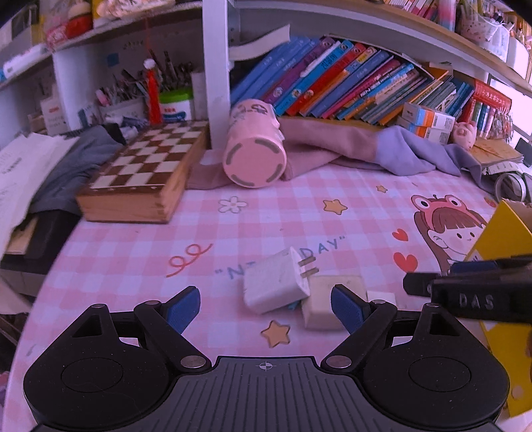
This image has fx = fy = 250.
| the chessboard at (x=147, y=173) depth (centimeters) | 30.6 |
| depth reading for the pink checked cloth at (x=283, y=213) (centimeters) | 32.4 |
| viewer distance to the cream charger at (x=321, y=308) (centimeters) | 19.3 |
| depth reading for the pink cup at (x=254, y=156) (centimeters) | 31.9 |
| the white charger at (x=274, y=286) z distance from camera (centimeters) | 19.6 |
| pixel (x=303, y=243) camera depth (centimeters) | 28.6 |
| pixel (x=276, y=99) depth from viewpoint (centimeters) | 48.1 |
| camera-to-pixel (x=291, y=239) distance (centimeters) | 28.9 |
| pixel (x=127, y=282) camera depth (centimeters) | 23.5 |
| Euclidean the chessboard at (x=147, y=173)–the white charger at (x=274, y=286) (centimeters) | 23.7 |
